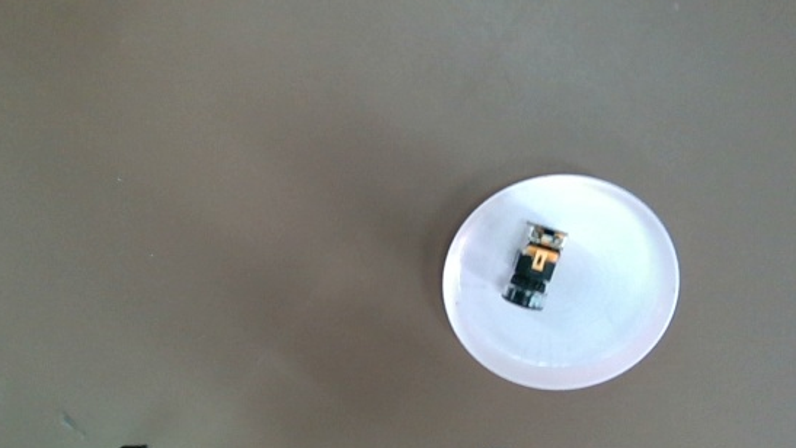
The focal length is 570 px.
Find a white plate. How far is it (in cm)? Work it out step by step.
Location: (611, 291)
Edges: (443, 282), (678, 282)
Apparent span = 678 - 443 = 235 px
Actual span: about 18.7 cm
Distance = focal length * actual span / apparent span = 570 * 18.7 / 235 = 45.4 cm
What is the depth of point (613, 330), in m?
0.474
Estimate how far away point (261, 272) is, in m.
0.536
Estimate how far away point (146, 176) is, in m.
0.534
